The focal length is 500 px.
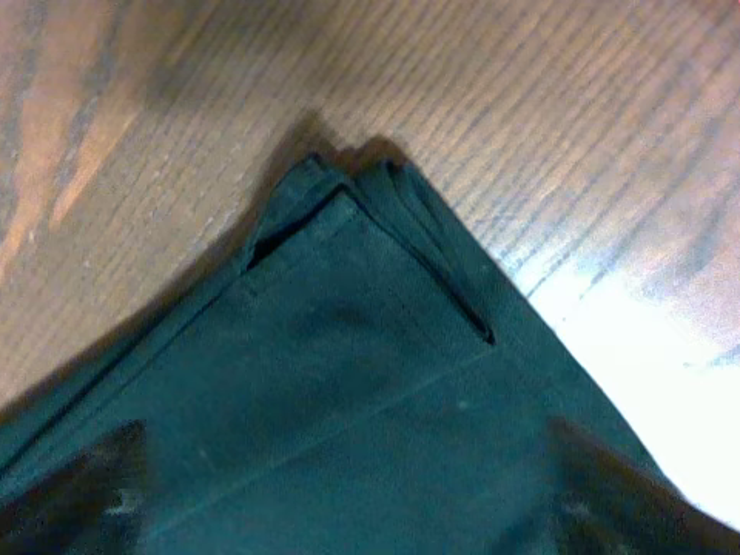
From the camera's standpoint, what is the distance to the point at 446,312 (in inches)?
7.25

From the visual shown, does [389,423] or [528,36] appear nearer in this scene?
[528,36]

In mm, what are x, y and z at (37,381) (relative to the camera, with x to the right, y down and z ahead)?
(-140, 44, 201)

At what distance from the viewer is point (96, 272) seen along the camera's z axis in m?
0.18

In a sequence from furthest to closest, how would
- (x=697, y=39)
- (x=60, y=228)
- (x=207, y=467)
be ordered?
(x=207, y=467)
(x=60, y=228)
(x=697, y=39)

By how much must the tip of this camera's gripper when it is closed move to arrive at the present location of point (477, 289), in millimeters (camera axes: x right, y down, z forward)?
(44, -30, 87)

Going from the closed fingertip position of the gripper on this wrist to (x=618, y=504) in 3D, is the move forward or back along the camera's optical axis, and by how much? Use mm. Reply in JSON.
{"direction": "back", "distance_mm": 26}

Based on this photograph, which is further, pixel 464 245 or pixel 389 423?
pixel 389 423

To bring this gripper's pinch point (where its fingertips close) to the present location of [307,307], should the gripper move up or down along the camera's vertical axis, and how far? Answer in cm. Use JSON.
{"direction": "up", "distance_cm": 2.3}

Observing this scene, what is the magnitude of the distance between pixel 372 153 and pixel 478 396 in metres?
0.10

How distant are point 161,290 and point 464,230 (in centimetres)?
11.5

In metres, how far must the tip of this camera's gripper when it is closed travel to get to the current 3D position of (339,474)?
0.12

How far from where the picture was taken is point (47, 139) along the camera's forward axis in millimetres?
171

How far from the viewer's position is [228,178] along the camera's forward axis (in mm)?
173

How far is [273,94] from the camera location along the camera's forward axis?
165 millimetres

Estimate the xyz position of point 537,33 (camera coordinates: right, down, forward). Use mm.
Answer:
(52, -76, 157)

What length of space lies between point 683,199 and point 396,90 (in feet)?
0.33

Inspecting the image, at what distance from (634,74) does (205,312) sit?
16.6 centimetres

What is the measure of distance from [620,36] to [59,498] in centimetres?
18.2

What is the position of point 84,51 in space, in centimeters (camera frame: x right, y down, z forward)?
(-9.7, -7.6, 16.2)

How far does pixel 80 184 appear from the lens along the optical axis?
17.5 centimetres

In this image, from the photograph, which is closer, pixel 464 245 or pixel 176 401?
pixel 464 245

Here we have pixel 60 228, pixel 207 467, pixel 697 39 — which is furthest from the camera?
pixel 207 467

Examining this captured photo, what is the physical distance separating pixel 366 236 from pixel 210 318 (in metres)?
0.07

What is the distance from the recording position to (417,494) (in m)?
0.21

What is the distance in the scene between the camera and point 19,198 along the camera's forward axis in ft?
0.58

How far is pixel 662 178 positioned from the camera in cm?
16.9
